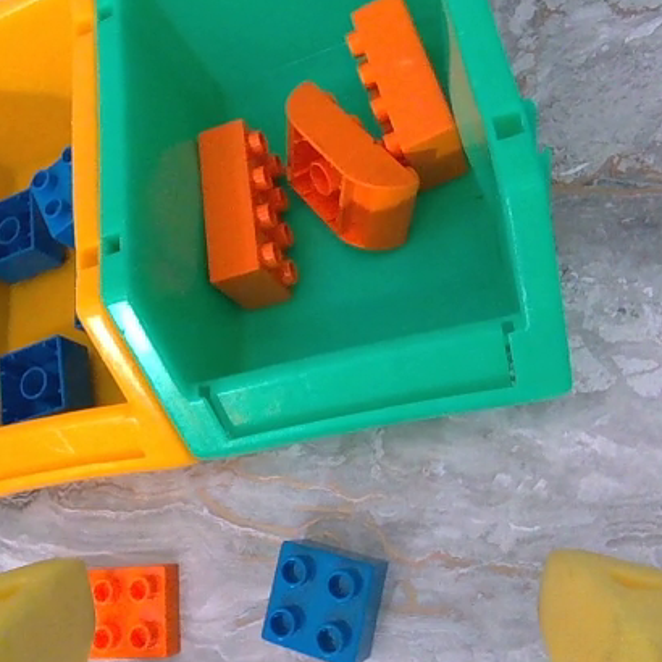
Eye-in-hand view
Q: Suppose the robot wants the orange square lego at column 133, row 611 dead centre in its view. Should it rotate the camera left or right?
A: left
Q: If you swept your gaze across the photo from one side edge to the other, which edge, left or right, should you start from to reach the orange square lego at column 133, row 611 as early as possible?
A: left
